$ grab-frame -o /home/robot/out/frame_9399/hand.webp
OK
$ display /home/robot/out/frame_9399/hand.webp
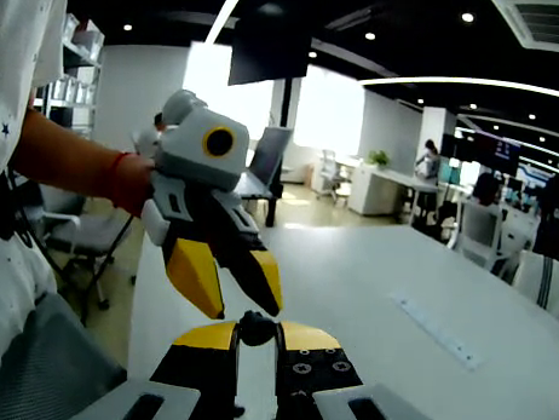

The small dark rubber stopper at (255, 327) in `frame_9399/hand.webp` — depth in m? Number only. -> 0.11
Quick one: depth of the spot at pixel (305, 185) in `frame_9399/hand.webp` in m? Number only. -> 5.28
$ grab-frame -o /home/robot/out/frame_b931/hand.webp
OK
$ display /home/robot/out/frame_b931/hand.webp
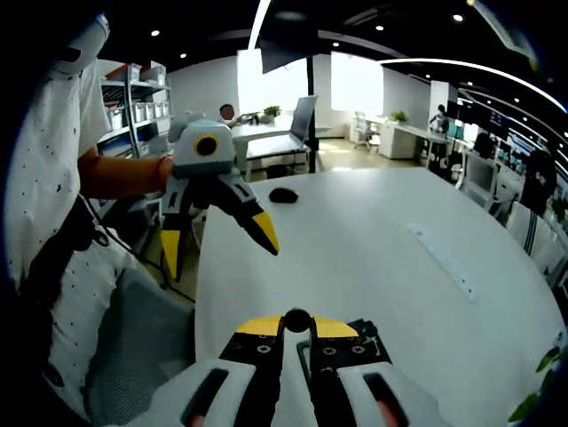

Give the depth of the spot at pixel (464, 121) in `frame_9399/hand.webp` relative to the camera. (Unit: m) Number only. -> 5.25
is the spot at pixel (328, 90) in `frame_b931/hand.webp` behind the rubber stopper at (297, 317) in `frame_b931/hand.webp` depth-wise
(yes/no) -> yes
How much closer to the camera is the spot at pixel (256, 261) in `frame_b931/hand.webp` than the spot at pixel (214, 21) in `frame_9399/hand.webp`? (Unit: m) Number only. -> 2.51
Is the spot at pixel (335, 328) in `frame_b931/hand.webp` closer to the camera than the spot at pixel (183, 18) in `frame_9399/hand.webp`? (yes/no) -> yes
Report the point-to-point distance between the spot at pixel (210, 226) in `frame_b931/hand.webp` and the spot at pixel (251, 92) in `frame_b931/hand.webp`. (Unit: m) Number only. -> 4.05
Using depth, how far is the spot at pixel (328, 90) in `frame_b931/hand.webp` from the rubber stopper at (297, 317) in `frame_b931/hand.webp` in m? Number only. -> 4.96
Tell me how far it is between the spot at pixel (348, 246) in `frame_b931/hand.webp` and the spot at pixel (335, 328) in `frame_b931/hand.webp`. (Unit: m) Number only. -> 0.37
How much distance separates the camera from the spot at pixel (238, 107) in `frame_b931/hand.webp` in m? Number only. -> 3.40
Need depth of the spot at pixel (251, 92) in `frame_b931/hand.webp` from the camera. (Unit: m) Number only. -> 3.26
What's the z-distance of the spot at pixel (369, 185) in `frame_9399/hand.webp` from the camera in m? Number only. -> 3.83
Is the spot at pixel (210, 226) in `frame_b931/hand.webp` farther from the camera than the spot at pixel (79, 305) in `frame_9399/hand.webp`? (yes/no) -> no
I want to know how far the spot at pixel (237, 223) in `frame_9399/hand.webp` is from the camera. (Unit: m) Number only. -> 0.21
